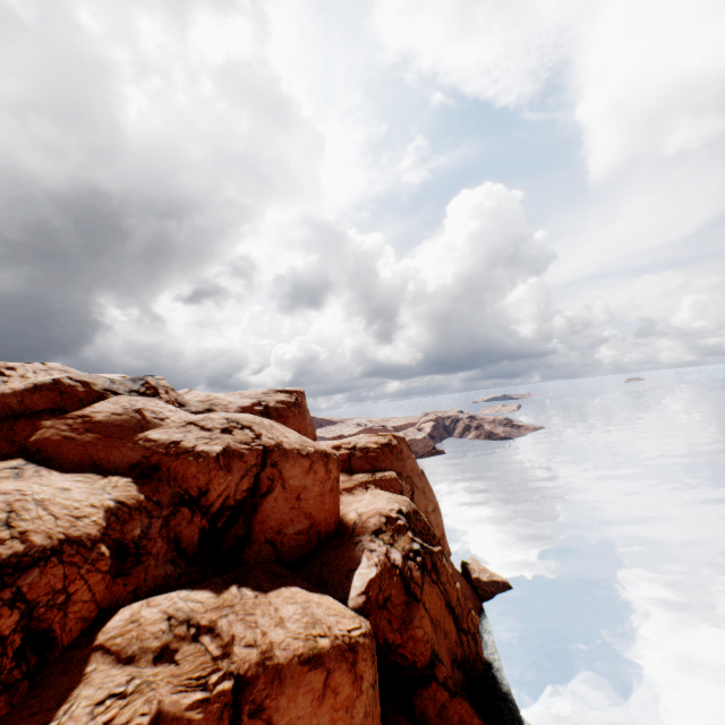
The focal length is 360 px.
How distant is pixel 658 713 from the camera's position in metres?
27.3

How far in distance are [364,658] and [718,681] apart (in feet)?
103

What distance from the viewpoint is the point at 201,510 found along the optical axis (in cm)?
2528

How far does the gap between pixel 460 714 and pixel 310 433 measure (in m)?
28.5

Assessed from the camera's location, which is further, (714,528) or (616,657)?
(714,528)

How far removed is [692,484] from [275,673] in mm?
86375

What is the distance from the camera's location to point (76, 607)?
54.4 ft

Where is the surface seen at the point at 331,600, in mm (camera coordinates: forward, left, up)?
(23219, 1995, -15274)

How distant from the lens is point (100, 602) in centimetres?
1792

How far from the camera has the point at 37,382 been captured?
2750cm

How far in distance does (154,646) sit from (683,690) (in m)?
39.4

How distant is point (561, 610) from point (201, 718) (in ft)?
132

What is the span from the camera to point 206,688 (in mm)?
15586

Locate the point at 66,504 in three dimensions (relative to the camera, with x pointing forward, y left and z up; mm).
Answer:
(18703, 15284, -7335)

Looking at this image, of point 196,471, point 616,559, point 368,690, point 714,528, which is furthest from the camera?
point 714,528

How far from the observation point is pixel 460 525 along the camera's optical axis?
66062 millimetres

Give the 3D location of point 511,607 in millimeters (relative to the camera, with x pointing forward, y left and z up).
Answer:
(41562, -17080, -28120)

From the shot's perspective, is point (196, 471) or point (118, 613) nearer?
point (118, 613)

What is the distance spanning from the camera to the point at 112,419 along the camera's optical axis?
27047mm

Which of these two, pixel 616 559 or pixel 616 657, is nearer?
pixel 616 657

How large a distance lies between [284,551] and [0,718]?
58.3ft

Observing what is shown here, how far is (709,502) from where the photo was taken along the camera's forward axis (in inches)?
2411

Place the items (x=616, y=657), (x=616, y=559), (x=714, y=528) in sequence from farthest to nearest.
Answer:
(x=714, y=528)
(x=616, y=559)
(x=616, y=657)
